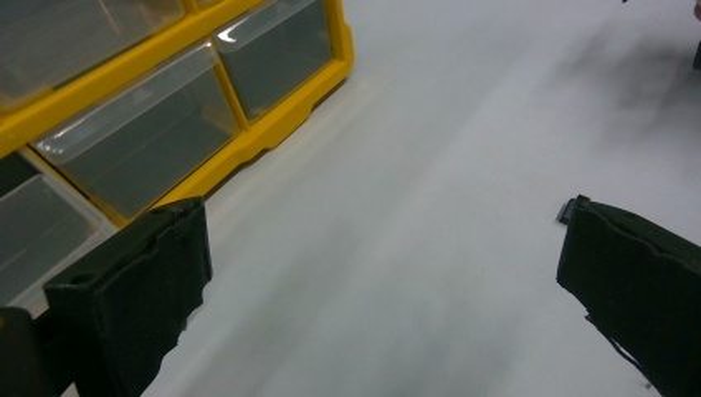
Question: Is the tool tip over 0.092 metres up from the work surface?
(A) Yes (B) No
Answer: (A) Yes

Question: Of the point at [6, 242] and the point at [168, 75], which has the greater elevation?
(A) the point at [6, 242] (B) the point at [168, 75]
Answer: (B) the point at [168, 75]

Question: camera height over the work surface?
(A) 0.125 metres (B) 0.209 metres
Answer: (B) 0.209 metres

